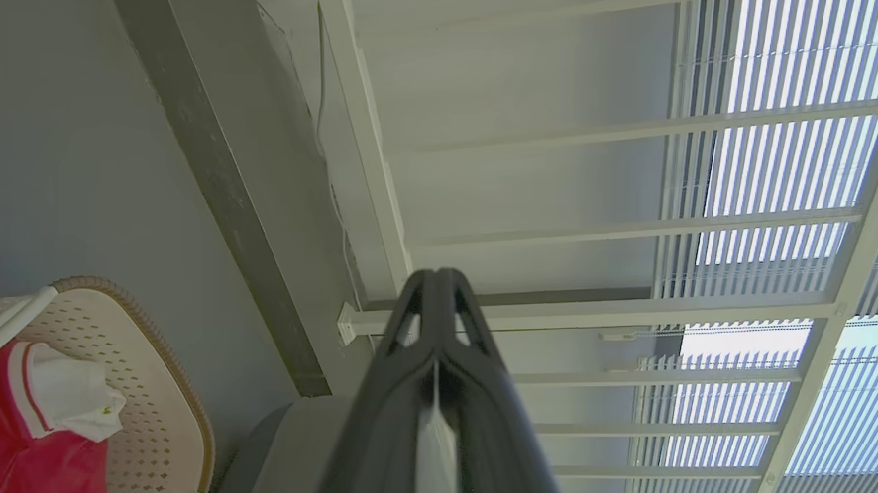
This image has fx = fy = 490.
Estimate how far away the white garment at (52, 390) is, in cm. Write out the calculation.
Real size: about 8.9 cm
Endpoints: (11, 388), (121, 394)
Size in pixels = sqrt((121 - 11)^2 + (394 - 388)^2) = 110 px
Distance from the camera = focal length * real size / size in pixels = 490 * 8.9 / 110 = 39.6 cm
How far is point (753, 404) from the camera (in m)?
1.107
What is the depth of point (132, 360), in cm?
46.5
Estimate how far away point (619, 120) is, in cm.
91.8
